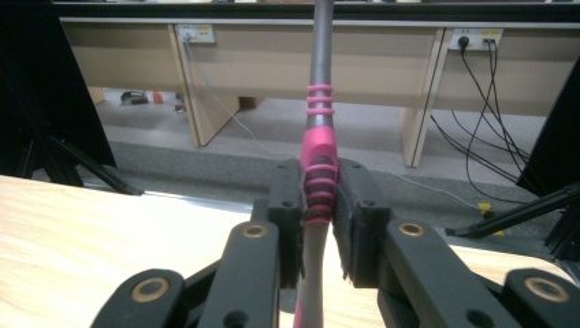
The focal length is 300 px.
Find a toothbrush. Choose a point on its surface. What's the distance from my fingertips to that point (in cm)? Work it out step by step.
Where the fingertips would meet: pixel (313, 181), depth: about 11.2 cm
Toothbrush: pixel (319, 156), depth: about 9.7 cm
Forward = object depth - fingertip depth = 9.7 - 11.2 = -1.5 cm
Right of the fingertips: about 0.1 cm
Down from the fingertips: about -0.9 cm
Total distance = sqrt(forward^2 + right^2 + down^2) = sqrt((-1.5)^2 + 0.1^2 + (-0.9)^2) = 1.8 cm
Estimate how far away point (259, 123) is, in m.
2.015
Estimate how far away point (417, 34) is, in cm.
120.6
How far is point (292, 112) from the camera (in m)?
2.144
